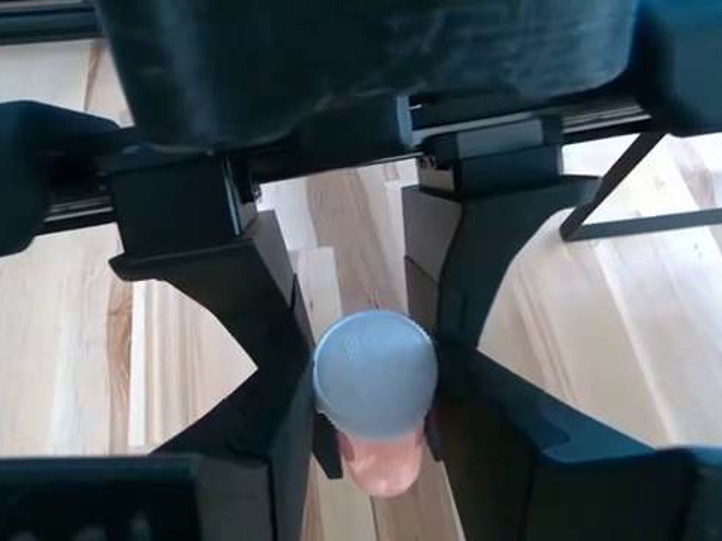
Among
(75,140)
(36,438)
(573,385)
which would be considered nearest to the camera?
(75,140)

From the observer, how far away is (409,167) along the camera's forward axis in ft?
1.186

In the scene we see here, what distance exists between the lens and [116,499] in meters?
0.034

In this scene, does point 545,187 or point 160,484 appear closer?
point 160,484

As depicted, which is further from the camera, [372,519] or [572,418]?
[372,519]

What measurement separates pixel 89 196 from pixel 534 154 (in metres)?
0.096

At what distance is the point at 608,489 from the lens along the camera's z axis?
4.7 cm

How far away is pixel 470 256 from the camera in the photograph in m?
0.123

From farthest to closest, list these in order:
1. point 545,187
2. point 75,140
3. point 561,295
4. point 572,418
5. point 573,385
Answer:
point 561,295
point 573,385
point 545,187
point 75,140
point 572,418

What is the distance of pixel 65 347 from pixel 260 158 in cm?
25.3

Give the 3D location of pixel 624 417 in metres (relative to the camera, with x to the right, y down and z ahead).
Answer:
(0.156, 0.087, 0.299)

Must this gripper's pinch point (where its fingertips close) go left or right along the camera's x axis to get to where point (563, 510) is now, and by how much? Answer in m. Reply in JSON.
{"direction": "right", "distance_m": 0.019}

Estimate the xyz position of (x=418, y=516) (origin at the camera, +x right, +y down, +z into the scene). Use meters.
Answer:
(0.031, 0.134, 0.266)

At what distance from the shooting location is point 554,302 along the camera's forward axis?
0.326 meters

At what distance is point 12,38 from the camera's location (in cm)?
37.8

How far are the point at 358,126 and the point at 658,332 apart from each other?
11.92 inches

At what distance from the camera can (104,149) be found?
8.9 cm

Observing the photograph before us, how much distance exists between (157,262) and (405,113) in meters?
0.058

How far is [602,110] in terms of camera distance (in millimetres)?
109

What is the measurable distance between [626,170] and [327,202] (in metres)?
0.182

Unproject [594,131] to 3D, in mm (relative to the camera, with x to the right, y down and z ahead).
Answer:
(53, -32, 115)

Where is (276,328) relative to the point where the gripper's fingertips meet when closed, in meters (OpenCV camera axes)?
(-0.024, -0.005, 0.010)

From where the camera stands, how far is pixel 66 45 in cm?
38.6

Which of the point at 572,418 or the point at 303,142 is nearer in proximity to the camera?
the point at 572,418

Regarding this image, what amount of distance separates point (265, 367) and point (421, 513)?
21.9cm

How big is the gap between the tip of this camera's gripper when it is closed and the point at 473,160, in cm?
5.0

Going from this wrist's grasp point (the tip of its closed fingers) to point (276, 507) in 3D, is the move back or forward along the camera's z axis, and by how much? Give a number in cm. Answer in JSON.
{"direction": "back", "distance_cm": 4.6}
